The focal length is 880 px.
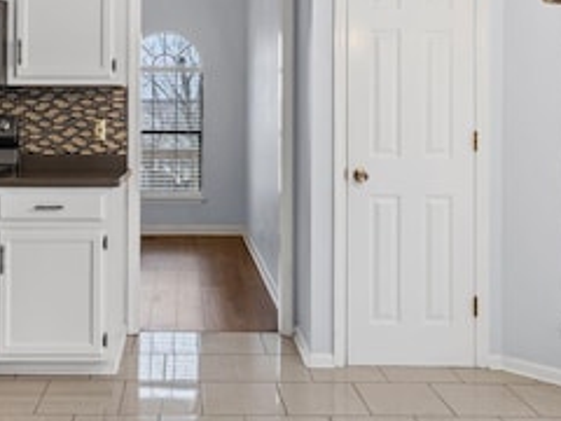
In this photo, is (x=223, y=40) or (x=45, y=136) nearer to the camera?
(x=45, y=136)

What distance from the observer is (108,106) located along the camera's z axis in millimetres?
4519

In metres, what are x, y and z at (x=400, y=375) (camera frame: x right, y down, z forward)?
(0.54, 0.75, 4.20)

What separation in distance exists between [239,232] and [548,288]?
518 cm

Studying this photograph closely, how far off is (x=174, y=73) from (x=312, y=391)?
18.3 ft

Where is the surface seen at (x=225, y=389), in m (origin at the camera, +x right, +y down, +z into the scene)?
(-0.25, 0.78, 3.92)

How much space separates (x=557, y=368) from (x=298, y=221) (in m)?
1.43

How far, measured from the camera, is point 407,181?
423 centimetres

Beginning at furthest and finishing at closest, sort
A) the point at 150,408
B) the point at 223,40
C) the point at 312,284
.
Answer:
the point at 223,40 → the point at 312,284 → the point at 150,408

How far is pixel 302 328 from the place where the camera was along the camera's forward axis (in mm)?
4586

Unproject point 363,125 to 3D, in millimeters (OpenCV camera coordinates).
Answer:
(387, -410, 4193)

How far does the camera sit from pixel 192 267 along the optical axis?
281 inches

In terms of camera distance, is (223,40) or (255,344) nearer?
(255,344)

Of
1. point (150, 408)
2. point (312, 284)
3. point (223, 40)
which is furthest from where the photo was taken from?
point (223, 40)

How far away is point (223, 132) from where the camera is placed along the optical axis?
353 inches

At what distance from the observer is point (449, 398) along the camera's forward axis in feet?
12.7

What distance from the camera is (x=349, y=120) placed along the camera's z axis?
13.8 feet

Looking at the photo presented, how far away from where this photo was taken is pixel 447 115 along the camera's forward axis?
421 cm

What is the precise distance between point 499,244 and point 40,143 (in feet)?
7.65

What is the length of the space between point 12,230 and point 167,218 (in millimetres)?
5152

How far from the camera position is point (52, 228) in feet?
12.7

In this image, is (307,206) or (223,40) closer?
(307,206)

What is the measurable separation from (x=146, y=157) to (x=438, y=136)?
5.24 metres
